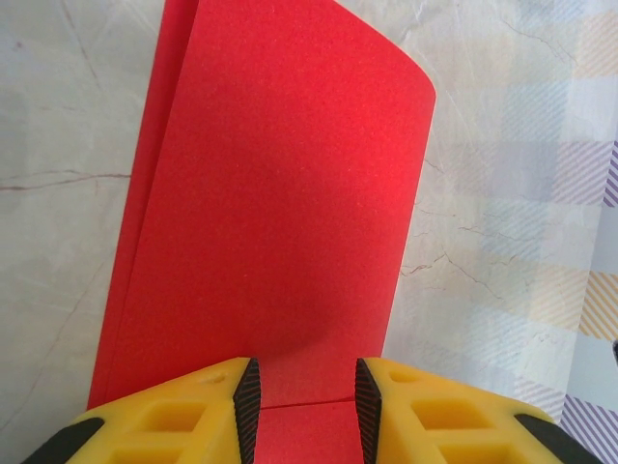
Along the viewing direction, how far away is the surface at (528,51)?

20.2 centimeters, roughly.

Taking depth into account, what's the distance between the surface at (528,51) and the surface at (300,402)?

Looks like 21.2 centimeters.

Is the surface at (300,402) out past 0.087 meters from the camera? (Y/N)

Y

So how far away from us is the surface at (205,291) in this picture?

Around 8.5 centimeters.

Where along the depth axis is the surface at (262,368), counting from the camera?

Somewhere near 10.0 centimeters.

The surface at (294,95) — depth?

The surface at (294,95) sits about 9.4 centimeters away.

